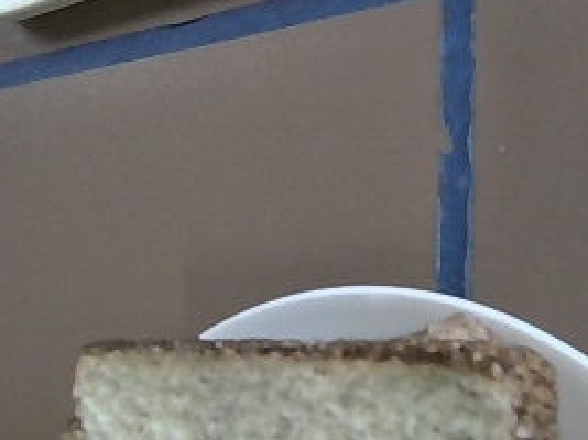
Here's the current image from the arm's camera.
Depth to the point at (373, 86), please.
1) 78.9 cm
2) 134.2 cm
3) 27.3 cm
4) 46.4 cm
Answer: 3)
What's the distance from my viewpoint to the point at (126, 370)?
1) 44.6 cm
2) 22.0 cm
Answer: 2)
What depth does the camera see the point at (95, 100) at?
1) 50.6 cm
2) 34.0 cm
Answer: 2)
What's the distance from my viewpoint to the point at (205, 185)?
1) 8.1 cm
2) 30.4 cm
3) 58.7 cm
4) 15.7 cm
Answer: 2)
